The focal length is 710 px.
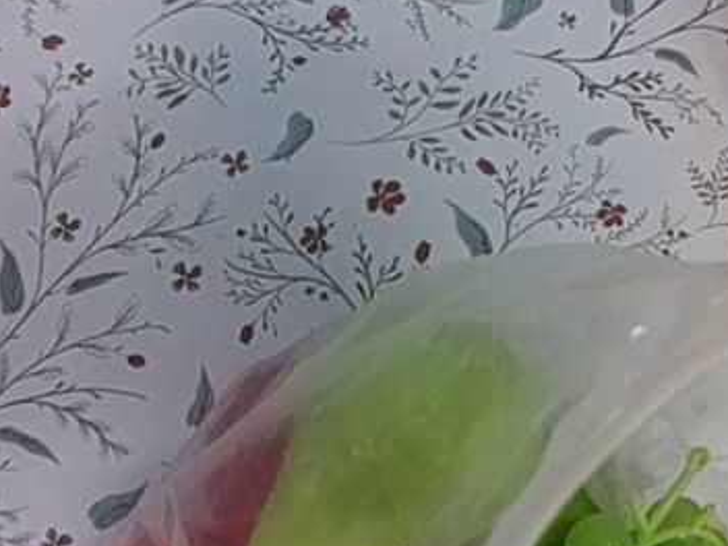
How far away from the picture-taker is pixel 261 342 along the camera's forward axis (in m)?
0.295

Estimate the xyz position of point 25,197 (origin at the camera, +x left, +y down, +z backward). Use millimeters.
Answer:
(158, -33, -302)

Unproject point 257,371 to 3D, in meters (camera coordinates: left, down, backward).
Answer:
(0.044, 0.041, -0.289)

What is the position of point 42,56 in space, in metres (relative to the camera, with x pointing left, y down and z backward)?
(0.161, -0.104, -0.315)

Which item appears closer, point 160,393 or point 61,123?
point 160,393

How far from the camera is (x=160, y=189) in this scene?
0.305 meters

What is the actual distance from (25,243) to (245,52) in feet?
0.443

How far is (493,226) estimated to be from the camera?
0.307 meters

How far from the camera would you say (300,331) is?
296 mm

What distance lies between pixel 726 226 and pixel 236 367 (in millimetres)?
239

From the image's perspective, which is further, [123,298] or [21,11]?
[21,11]

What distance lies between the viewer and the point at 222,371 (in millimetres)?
292

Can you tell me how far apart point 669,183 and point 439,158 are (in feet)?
0.370

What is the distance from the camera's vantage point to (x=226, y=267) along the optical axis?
0.983 feet

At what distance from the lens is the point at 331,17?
0.323 m

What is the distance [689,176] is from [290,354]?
0.677ft

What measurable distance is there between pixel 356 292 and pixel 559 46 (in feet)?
0.516

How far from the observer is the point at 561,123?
318mm

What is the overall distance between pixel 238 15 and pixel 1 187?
141 mm

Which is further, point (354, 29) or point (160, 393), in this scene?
point (354, 29)

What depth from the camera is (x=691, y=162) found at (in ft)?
1.040
